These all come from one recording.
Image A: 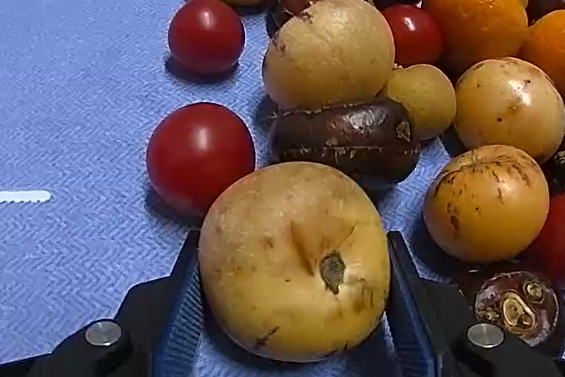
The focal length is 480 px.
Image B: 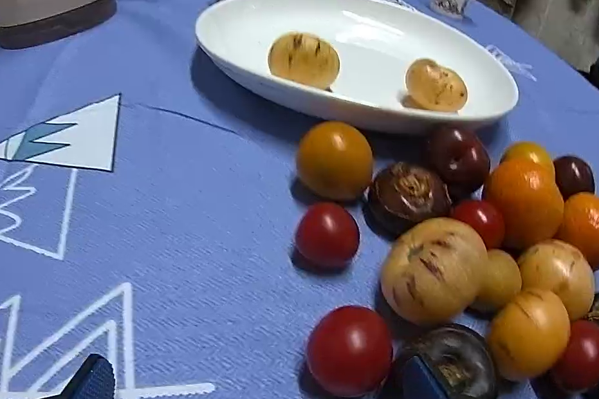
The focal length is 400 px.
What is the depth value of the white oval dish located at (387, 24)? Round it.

Approximately 34 cm.

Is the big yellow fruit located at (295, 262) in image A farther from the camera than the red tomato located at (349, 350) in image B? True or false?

False.

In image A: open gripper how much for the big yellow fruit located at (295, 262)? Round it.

Approximately 4 cm.

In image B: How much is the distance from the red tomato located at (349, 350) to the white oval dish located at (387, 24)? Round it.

Approximately 36 cm.

